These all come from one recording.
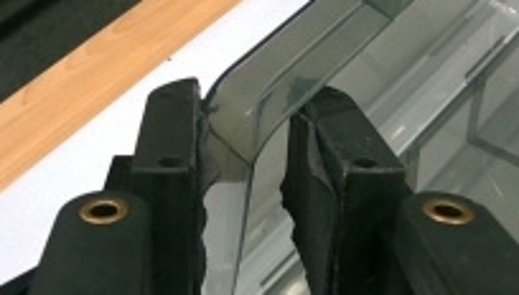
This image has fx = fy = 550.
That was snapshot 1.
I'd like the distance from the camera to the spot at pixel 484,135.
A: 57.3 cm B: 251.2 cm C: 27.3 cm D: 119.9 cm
C

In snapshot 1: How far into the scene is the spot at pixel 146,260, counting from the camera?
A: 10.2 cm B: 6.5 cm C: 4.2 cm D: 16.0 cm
B

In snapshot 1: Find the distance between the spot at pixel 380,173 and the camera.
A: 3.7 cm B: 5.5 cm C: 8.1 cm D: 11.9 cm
C

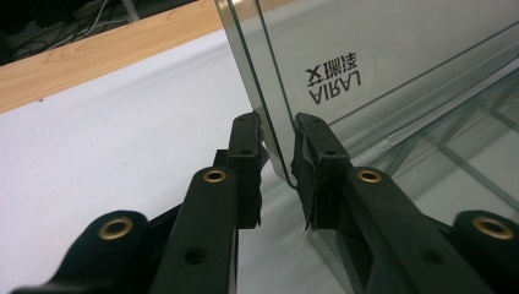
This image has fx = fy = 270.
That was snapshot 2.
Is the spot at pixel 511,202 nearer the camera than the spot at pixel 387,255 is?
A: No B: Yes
A

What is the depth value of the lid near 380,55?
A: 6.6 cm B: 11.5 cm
B

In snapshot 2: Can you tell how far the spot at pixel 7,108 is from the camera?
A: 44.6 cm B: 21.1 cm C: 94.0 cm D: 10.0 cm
B

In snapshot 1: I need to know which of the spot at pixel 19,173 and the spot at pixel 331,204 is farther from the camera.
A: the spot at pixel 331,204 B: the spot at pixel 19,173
B

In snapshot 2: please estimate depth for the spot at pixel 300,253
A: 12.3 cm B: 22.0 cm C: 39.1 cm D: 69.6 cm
A

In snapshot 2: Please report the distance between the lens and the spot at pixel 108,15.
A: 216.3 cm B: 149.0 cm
B

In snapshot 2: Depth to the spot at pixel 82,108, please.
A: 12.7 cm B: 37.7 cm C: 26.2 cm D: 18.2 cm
D

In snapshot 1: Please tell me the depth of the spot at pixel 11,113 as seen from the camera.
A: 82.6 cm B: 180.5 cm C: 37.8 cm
C

